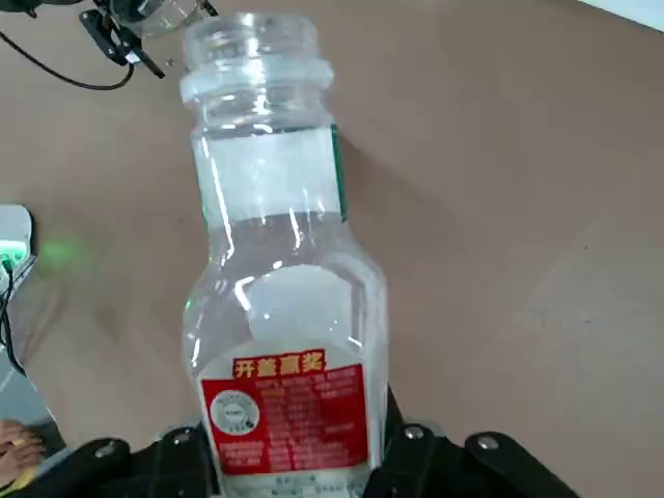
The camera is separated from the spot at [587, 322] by 0.54m.
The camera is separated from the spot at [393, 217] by 0.65m.
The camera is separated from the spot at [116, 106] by 0.91m.
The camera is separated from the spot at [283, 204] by 0.10m.
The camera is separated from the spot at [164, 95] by 0.86m.
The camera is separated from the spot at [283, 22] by 0.10m.
